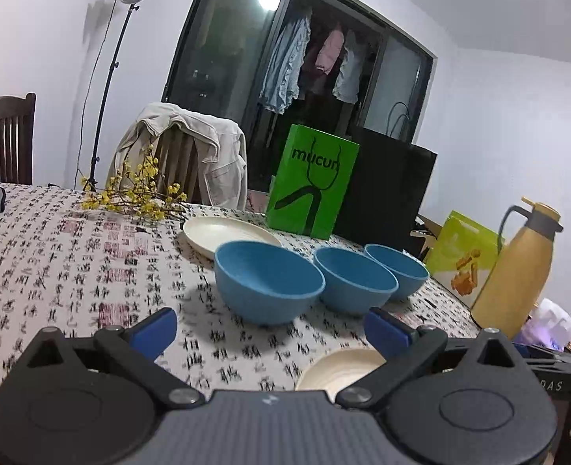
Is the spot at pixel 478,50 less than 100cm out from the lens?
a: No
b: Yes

a

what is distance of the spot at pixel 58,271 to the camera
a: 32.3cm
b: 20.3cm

a

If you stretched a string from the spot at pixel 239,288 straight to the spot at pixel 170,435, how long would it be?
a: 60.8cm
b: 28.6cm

b

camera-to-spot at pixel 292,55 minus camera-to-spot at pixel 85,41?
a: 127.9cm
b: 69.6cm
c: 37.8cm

a

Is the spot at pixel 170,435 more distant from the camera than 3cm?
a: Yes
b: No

a

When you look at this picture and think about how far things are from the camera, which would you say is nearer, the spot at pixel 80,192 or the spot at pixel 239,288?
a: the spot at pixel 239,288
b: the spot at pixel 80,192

a

